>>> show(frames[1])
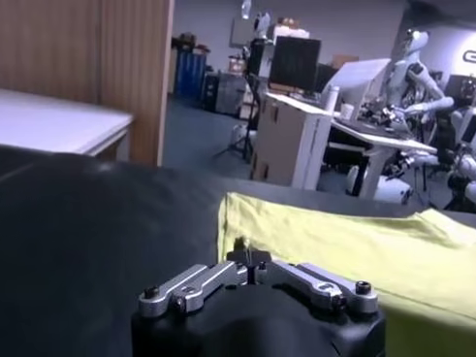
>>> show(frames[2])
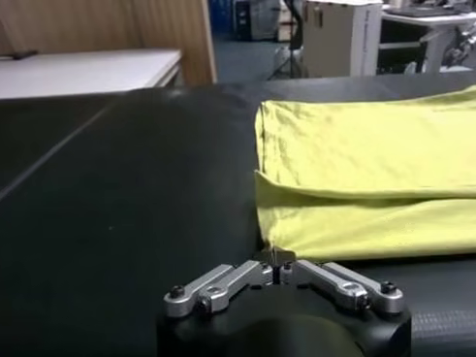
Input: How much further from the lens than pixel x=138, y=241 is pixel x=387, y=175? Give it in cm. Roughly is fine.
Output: 6
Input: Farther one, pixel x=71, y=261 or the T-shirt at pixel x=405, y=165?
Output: T-shirt at pixel x=405, y=165
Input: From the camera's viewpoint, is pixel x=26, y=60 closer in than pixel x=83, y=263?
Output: No
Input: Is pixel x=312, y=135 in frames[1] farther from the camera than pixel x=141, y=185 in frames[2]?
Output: Yes
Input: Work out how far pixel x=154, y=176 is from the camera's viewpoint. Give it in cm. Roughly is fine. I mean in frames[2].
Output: 38
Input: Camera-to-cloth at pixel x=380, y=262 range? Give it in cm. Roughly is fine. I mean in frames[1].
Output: 44
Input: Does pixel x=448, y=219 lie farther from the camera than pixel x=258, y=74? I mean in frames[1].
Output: No
